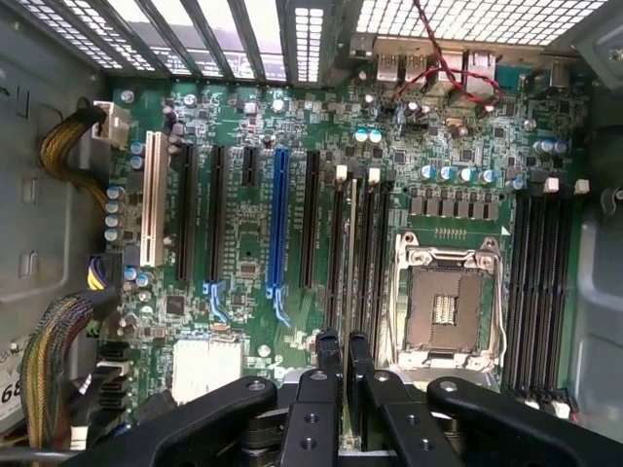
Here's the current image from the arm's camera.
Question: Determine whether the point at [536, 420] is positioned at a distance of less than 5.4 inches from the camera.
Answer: yes

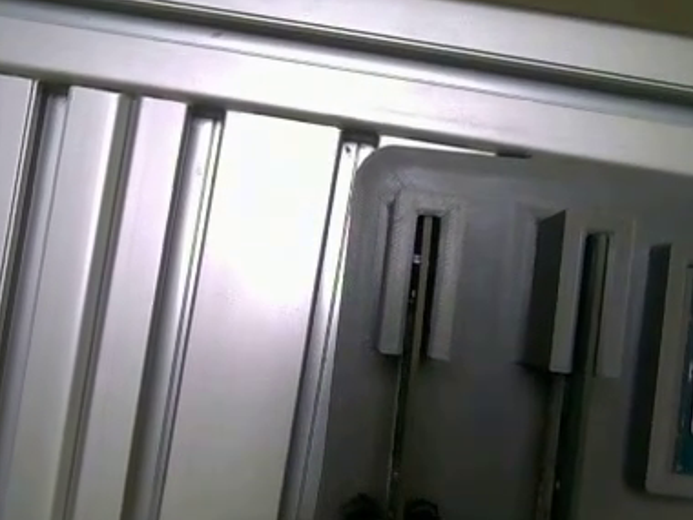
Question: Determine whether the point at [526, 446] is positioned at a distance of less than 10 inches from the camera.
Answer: yes

